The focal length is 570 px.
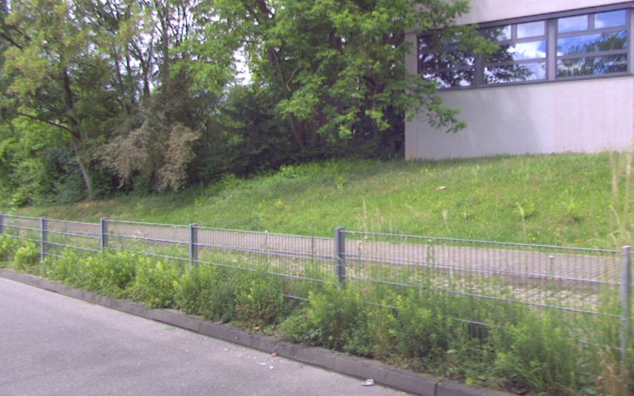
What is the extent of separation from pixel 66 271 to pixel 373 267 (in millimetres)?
4880

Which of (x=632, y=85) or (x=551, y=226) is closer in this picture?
(x=551, y=226)

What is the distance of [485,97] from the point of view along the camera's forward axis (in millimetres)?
23506

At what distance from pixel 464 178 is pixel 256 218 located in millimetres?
6463

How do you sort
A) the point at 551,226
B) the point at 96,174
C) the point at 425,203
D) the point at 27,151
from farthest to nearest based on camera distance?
the point at 27,151, the point at 96,174, the point at 425,203, the point at 551,226

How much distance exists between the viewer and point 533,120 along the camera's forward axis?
22.4 metres

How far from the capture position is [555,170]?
15102 millimetres

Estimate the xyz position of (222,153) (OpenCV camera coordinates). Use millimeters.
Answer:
(-4185, -1951, 25943)

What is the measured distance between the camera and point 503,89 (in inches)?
909

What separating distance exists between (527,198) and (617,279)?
6416mm

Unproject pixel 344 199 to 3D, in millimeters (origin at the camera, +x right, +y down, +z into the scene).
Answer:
(860, 65, 17541)

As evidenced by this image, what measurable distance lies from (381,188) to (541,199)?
5.71 meters

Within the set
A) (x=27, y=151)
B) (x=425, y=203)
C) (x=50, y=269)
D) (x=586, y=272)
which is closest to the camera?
(x=586, y=272)

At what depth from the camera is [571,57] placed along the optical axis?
71.0 ft

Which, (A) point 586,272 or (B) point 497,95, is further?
(B) point 497,95

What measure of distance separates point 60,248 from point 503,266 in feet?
26.1

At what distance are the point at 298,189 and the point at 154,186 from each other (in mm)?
9945

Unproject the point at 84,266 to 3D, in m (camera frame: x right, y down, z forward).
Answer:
(-3.62, 1.04, 9.29)

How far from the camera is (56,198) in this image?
99.8 ft

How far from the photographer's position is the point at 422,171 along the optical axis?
1900 cm

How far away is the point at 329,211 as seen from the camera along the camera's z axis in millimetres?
16901

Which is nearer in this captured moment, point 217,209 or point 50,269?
point 50,269

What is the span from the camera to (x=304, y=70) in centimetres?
2469
